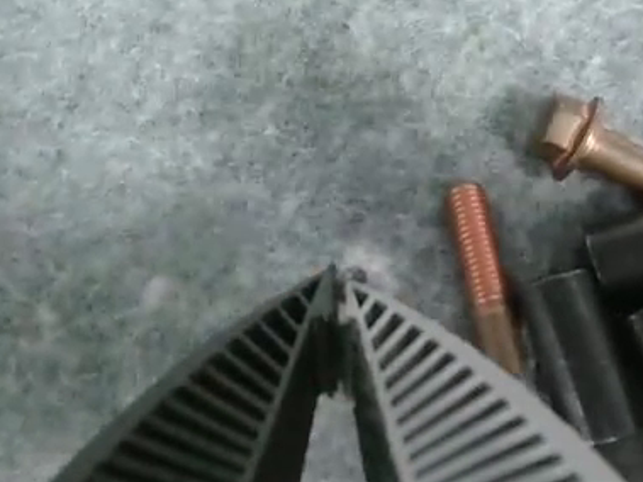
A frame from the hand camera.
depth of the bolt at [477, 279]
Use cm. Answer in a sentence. Seen from the camera, the bolt at [477, 279] lies at a depth of 16.2 cm.
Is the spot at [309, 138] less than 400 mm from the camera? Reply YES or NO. YES
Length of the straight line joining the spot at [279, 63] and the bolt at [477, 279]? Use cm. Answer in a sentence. In the real scene, the spot at [279, 63] and the bolt at [477, 279] are separated by 7.0 cm, point to point.
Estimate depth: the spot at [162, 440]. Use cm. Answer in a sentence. The spot at [162, 440] has a depth from the camera of 9.6 cm.
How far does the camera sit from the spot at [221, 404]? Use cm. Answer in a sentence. The z-distance from the camera to the spot at [221, 404] is 10.2 cm.
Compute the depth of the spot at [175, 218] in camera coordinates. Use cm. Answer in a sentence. From the viewpoint of this photo, the spot at [175, 218] is 17.5 cm away.
